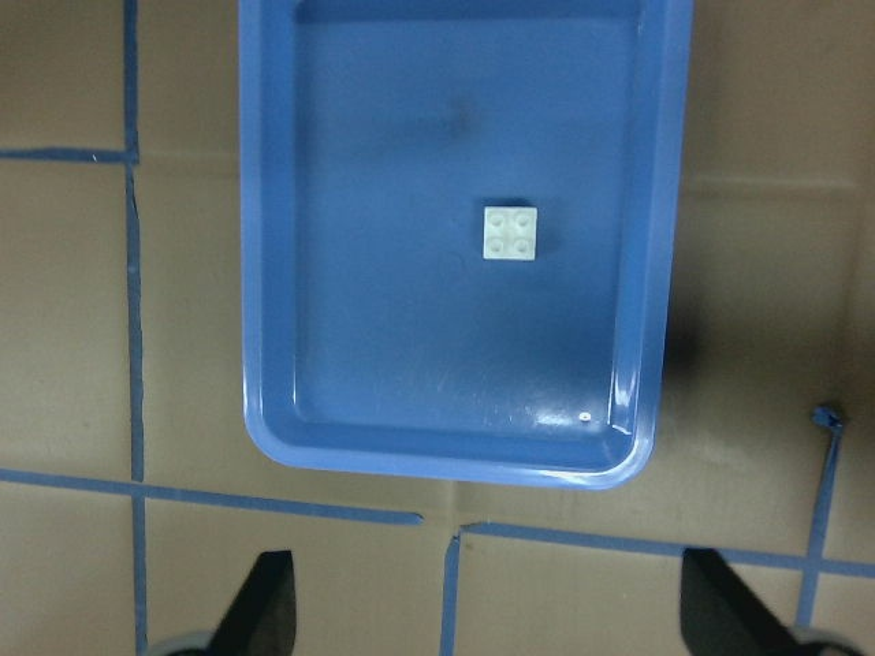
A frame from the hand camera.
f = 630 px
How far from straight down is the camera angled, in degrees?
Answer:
roughly 12 degrees
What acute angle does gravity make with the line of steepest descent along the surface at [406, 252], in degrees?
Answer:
roughly 90 degrees
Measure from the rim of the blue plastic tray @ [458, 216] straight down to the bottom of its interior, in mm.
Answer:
roughly 33 millimeters
